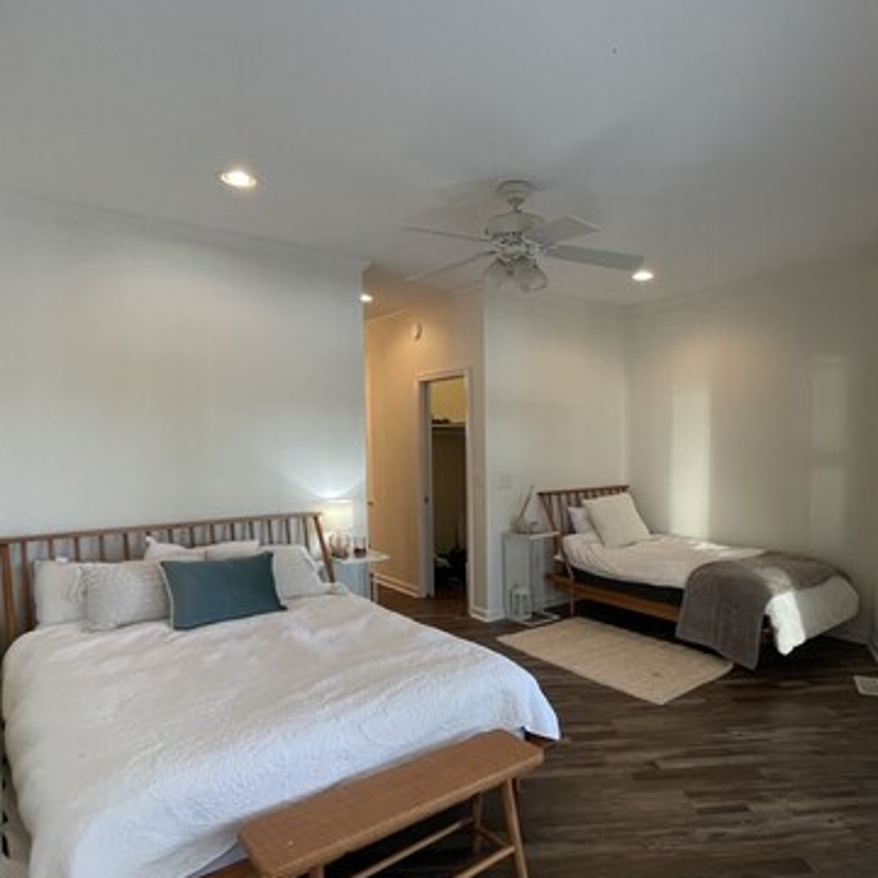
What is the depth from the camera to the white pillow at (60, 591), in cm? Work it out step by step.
Edge pixels: (58, 557), (58, 625)
Physical span across the view ≈ 33.7 cm
Span in the image = 625 - 557 = 68 px
Focal length ≈ 610 px
Depth = focal length · physical span / span in the image = 610 · 33.7 / 68 = 302.3 cm
